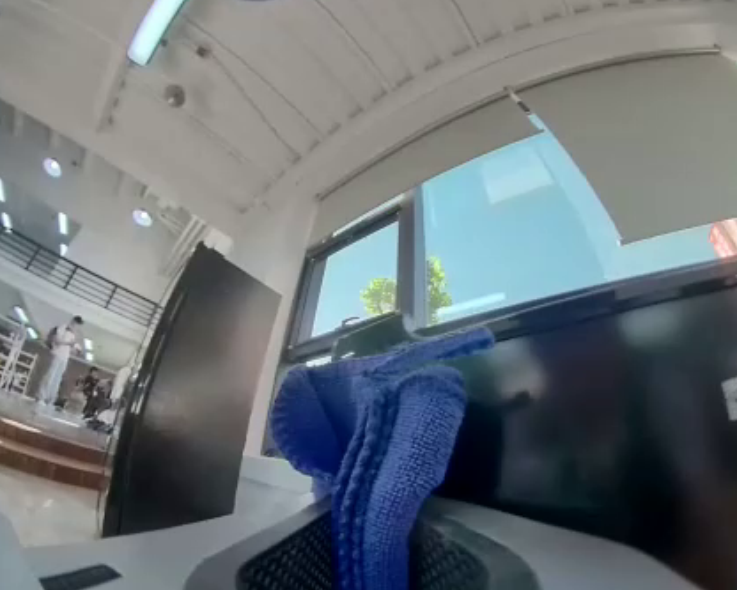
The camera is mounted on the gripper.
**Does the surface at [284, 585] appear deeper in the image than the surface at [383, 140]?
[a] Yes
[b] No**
[b]

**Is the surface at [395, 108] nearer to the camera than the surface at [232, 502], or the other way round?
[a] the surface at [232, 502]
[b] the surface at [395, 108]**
[a]

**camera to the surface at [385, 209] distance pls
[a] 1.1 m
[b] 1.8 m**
[b]

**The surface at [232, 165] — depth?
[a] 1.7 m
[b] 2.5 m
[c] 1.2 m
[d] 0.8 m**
[b]

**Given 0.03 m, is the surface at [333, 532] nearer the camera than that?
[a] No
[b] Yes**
[a]

